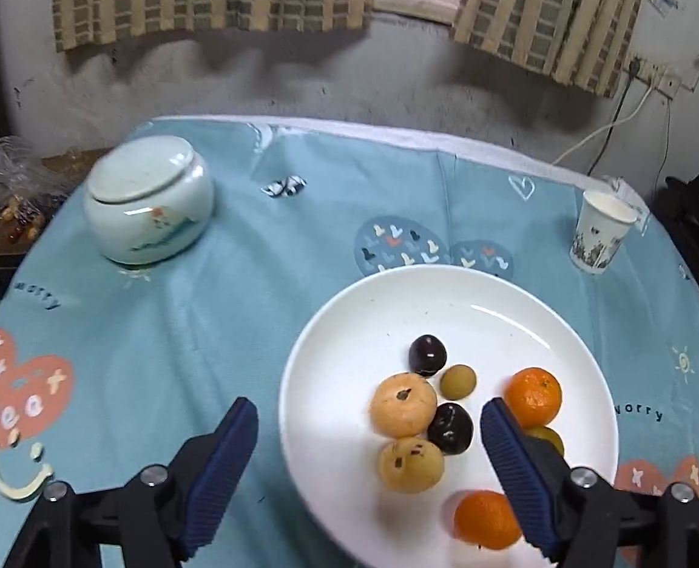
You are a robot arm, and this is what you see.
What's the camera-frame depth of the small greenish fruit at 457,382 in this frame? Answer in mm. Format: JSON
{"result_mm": 248}
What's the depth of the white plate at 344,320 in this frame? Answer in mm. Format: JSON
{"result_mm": 278}
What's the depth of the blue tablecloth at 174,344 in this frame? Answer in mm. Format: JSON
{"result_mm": 264}
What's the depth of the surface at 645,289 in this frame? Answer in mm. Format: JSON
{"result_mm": 368}
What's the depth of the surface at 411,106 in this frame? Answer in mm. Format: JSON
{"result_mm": 929}
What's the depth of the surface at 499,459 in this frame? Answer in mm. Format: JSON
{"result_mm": 93}
